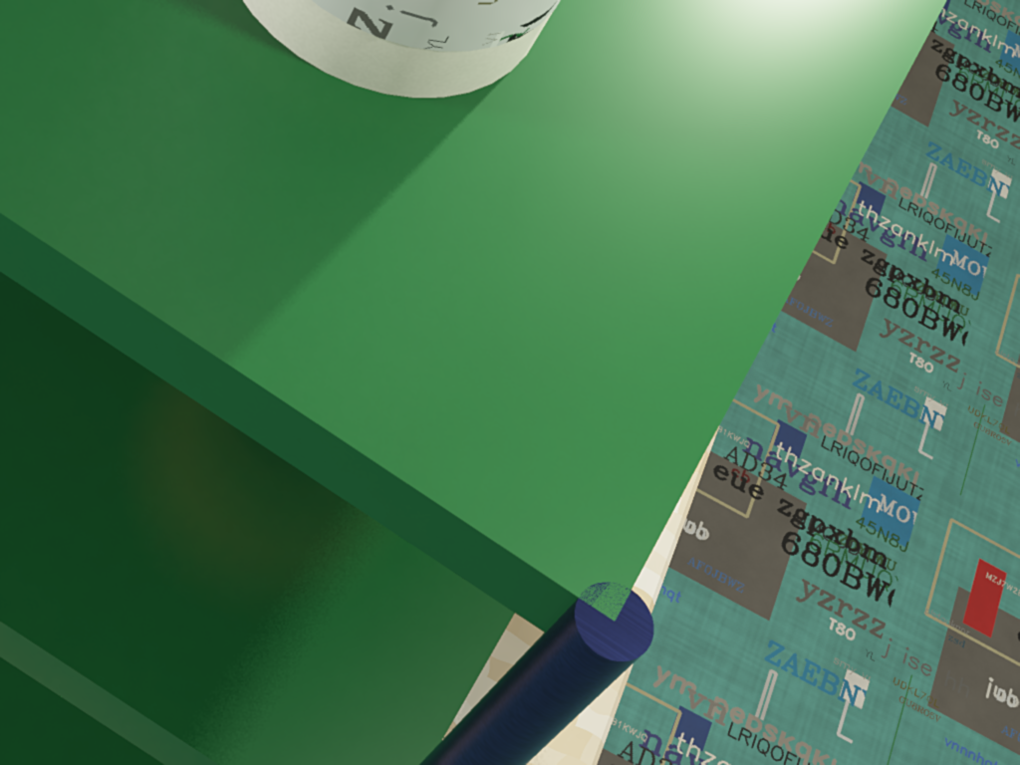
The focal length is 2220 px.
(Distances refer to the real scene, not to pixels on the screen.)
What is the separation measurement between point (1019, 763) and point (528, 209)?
152.4 cm

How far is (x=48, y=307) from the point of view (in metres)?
0.537

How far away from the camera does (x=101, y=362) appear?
535 mm

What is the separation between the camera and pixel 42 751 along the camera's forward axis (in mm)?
626

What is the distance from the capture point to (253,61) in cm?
41.9

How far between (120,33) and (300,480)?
15.7cm

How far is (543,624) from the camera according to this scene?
1.306 ft

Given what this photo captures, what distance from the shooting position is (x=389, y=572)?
0.535 metres

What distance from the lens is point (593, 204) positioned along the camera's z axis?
0.432 meters

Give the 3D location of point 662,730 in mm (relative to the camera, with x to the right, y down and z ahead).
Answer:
(119, 272, 1739)

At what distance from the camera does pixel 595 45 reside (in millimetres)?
454

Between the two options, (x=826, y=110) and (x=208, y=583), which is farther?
(x=208, y=583)

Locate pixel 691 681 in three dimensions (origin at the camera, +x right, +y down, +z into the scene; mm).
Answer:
(145, 238, 1771)

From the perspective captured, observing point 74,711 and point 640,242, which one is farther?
point 74,711

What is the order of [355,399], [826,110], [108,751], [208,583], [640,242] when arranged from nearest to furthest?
[355,399]
[640,242]
[826,110]
[208,583]
[108,751]

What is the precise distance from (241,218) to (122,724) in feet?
0.502

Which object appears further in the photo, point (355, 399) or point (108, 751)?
point (108, 751)

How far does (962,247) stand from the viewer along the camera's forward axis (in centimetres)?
212.1

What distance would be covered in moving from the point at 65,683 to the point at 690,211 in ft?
0.591

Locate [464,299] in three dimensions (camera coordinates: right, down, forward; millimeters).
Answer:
(-8, -15, 410)

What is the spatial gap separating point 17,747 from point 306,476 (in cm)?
14.6

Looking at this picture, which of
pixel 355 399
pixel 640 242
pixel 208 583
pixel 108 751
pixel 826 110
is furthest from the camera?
pixel 108 751
